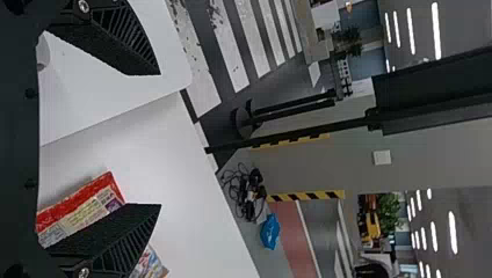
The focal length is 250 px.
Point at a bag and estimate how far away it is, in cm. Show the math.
Position in the image: (270, 228)
Edge pixels: (265, 246), (275, 214)
Size in pixels = √((275 − 265)² + (246 − 214)²) = 34 px
Actual size ≈ 32.7 cm
Depth = focal length × actual size / size in pixels = 250 × 32.7 / 34 = 240.4 cm
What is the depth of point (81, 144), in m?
0.389
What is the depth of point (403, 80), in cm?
126.0
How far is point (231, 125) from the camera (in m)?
2.298
